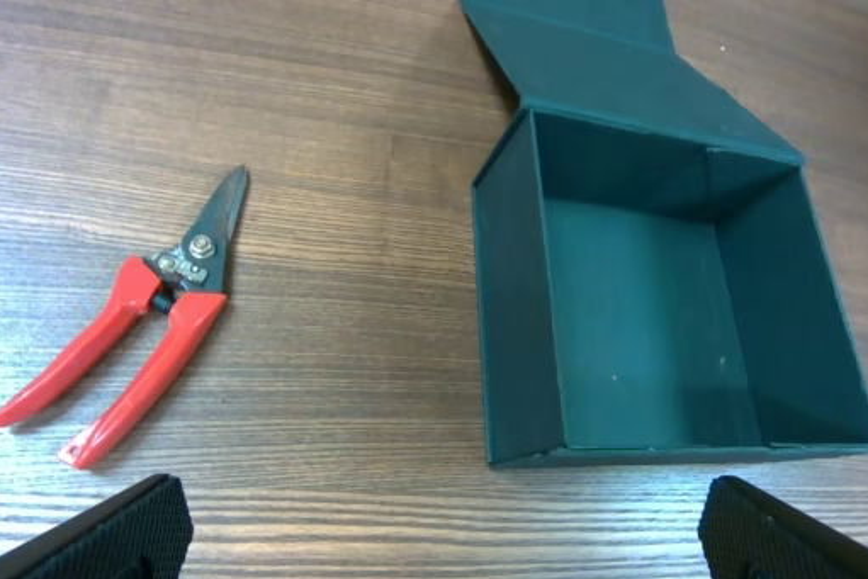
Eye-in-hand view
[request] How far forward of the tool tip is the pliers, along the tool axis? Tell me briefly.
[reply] Around 17.7 centimetres forward.
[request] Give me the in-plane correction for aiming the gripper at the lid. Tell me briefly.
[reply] Needs 9.7 centimetres right and 5.8 centimetres up to point at the lid.
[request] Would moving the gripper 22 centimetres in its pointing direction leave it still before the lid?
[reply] yes
